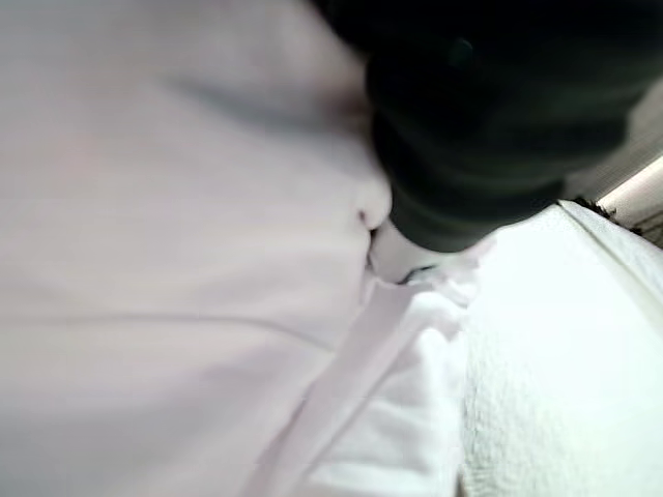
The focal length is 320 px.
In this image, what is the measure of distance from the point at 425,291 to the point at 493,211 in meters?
0.045

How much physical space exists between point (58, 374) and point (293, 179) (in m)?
0.074

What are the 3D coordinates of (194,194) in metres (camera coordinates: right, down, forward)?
(-0.034, -0.017, 0.076)

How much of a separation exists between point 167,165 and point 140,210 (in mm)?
12

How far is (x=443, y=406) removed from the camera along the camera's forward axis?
101 mm

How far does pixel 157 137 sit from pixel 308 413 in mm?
87

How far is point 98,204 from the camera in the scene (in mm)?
75

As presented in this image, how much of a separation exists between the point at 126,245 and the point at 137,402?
43mm

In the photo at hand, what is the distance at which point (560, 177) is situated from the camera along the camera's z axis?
6.7 cm

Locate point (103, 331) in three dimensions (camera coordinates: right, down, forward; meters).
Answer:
(-0.058, 0.016, 0.079)

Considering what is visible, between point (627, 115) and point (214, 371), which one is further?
point (214, 371)

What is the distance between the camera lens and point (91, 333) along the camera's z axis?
7.8 cm

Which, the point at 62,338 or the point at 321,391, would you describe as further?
the point at 321,391

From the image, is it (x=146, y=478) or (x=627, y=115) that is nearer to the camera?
(x=627, y=115)

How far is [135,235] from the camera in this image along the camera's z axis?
0.244 feet

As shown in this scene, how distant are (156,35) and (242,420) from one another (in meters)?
0.102

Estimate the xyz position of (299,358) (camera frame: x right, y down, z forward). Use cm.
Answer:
(-1.3, 3.0, 10.6)

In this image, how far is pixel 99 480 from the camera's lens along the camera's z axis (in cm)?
7.9

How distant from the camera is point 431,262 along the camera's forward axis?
106mm

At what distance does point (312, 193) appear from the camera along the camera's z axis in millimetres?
83

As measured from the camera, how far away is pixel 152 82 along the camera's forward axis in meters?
0.074
